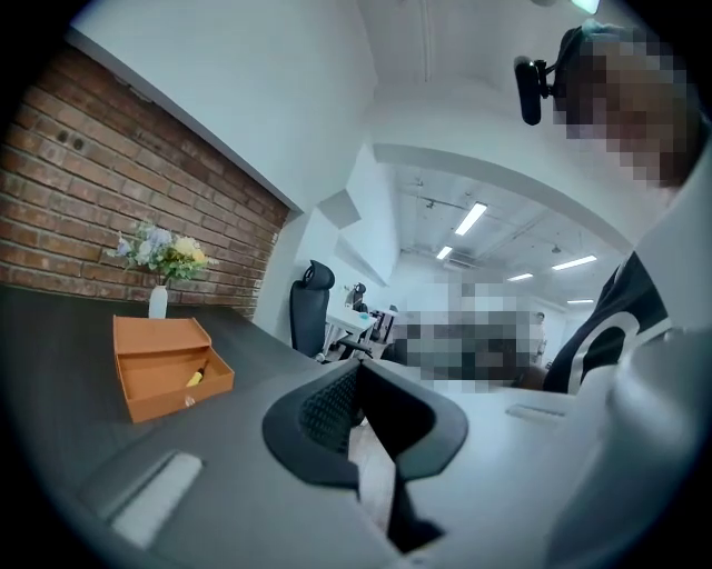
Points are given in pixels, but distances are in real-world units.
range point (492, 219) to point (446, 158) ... 262 centimetres
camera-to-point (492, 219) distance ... 264 centimetres
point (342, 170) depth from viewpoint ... 93 centimetres
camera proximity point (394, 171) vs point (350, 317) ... point (350, 317)
